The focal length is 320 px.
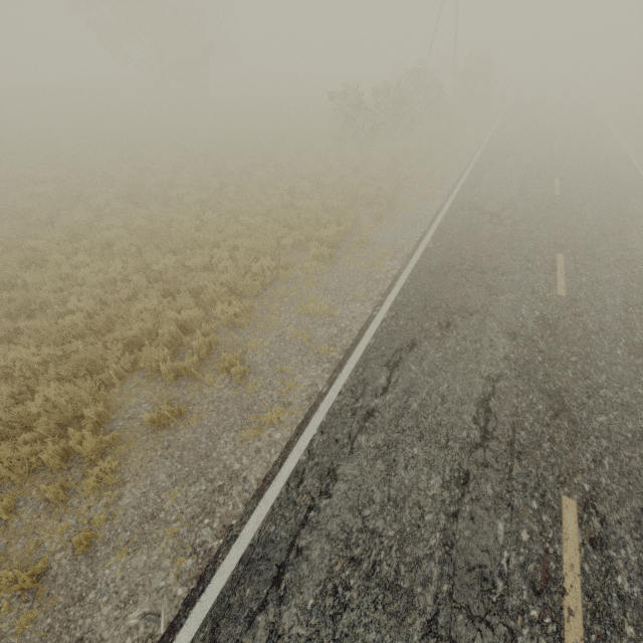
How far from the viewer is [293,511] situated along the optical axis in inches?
171

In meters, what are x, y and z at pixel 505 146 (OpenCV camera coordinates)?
(10.47, -9.96, 18.27)

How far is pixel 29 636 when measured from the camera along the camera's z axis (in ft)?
11.7

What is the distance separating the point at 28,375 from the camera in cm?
613

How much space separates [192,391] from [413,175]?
1342 centimetres

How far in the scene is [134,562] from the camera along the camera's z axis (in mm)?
4070

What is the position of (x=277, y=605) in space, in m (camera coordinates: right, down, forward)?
(-0.49, 3.19, 3.61)

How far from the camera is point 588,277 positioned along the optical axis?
836cm

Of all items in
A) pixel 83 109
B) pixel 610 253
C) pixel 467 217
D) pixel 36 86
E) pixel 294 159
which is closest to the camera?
pixel 610 253

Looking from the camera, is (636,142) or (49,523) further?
(636,142)

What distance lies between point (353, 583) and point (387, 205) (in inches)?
445

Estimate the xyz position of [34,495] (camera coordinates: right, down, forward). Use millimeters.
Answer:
(-4147, 2520, 4648)

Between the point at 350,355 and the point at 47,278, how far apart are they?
8009mm

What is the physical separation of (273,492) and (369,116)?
20635mm

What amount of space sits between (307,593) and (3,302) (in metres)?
9.07

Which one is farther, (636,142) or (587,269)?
(636,142)

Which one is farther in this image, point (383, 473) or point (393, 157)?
point (393, 157)

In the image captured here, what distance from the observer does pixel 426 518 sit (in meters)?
4.21

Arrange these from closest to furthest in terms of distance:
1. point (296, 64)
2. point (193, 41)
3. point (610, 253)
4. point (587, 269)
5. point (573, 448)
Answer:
point (573, 448), point (587, 269), point (610, 253), point (193, 41), point (296, 64)

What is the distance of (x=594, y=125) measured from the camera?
22.6 meters

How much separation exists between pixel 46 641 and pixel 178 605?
1393 millimetres

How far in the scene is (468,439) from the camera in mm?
5027
